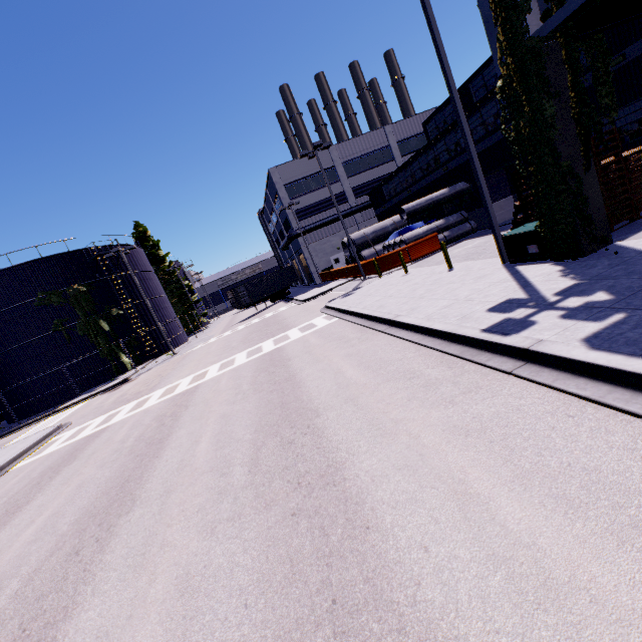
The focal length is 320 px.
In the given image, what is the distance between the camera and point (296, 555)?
342 centimetres

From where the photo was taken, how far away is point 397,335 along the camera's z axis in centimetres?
878

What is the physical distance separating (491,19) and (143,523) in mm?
12795

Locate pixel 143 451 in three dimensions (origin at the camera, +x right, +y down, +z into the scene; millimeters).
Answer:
(-4624, 3419, 8383)

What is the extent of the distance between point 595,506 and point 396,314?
7.58m

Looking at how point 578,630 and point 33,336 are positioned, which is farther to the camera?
point 33,336

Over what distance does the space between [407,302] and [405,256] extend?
12.2 metres

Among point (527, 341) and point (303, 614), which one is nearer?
point (303, 614)

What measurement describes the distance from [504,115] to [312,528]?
402 inches

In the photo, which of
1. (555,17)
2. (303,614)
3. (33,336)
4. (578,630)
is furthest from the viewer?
(33,336)

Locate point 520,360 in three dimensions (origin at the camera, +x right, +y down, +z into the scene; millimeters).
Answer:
(3167, 630, 5105)

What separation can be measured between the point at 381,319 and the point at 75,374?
30407 millimetres

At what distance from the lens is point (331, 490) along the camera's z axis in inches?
163

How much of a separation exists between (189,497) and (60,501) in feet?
15.1

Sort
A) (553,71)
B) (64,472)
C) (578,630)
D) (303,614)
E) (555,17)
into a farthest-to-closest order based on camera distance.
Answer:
(64,472) > (553,71) > (555,17) > (303,614) > (578,630)

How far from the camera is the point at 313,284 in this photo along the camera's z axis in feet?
143

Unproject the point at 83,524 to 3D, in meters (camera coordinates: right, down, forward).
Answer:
(-4.42, 3.78, 5.98)

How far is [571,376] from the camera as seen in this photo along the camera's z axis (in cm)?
424

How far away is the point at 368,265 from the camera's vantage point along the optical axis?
2447cm

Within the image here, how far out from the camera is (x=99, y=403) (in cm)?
1992

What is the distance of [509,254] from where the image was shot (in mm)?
10273

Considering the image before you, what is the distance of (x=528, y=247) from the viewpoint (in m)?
9.50
